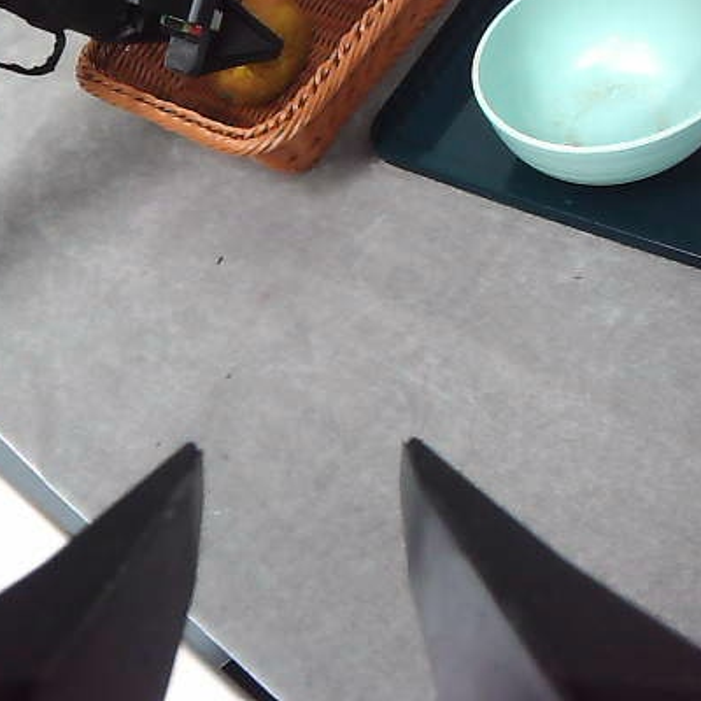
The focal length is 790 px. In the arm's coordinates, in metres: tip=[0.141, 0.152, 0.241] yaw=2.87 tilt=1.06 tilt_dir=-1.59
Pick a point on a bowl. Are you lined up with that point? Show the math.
Bowl: at (612, 69)
Where the gripper would land if lowered straight down: (545, 699)
Gap right in the picture ≈ 0.089 m
Gap up in the picture ≈ 0.286 m
Picture right, in the arm's axes = (cos(yaw), sin(yaw)) = (cos(2.87), sin(2.87)) = (-0.963, 0.268)
Picture up, in the arm's axes = (-sin(yaw), cos(yaw)) = (-0.268, -0.963)
Move = gap right * picture right + gap up * picture up = 0.089 * (-0.963, 0.268) + 0.286 * (-0.268, -0.963) = (-0.162, -0.252) m
Target = tip + move = (0.141, 0.152) + (-0.162, -0.252) = (-0.021, -0.100) m
Length of the move = sqrt((-0.162)^2 + (-0.252)^2) = 0.300 m
Lined up (within 0.02 m)? 0.300 >= 0.02, so no
